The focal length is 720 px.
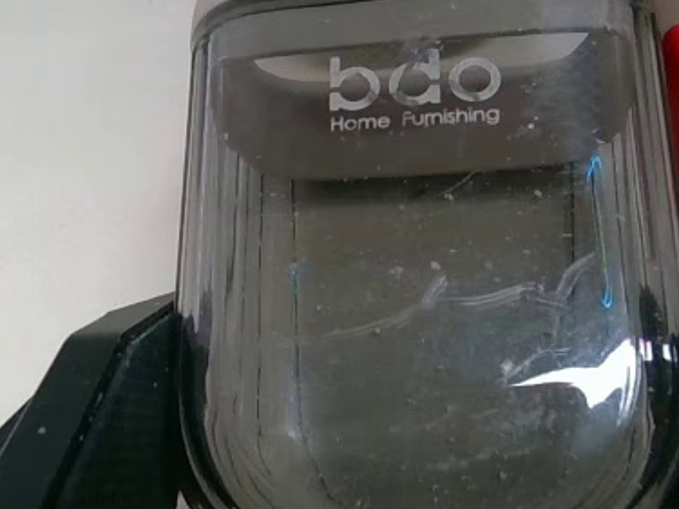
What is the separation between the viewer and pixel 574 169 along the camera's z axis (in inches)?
3.27

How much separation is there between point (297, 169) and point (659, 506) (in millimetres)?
57

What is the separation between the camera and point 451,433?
78 millimetres

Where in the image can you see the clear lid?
(433, 345)

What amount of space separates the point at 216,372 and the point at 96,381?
16mm

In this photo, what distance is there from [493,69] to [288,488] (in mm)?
55

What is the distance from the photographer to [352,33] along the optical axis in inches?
3.49

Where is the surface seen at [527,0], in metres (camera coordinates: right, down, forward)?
(0.023, -0.031, 0.086)

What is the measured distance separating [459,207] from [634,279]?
0.022 m

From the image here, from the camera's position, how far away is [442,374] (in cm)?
8.0

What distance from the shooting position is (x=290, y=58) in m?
0.090

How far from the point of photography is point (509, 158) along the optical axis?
0.084m

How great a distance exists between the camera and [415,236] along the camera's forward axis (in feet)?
0.278

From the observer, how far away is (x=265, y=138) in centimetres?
8.9

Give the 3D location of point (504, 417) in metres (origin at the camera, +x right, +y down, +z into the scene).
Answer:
(0.018, 0.018, 0.078)
